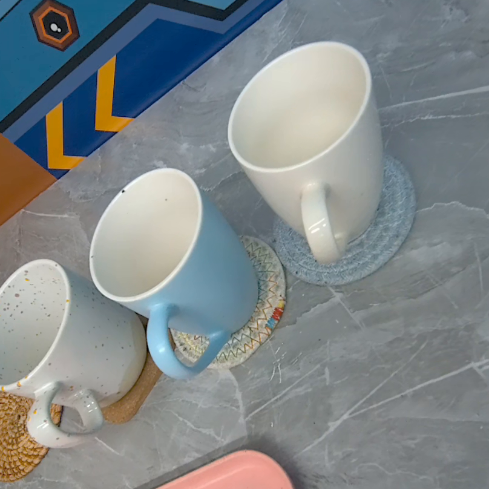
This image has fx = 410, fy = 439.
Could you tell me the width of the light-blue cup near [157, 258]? About 75 mm
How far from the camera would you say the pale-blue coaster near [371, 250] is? About 284 mm
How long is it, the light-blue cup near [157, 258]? About 117 mm
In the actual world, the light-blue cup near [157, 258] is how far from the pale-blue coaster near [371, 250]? About 151 mm
